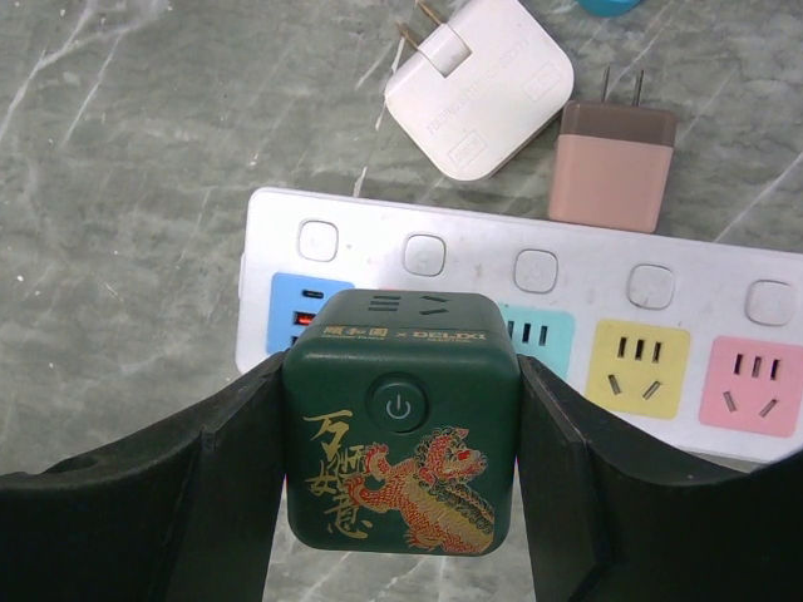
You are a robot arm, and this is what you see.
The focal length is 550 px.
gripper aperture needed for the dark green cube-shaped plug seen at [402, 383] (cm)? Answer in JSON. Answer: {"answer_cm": 5.3}
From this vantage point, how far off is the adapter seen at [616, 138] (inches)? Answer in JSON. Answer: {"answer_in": 7.8}
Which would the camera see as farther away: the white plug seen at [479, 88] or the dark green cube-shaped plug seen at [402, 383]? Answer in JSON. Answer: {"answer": "white plug"}
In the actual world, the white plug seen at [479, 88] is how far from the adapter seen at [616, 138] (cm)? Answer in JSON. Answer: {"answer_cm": 5.6}
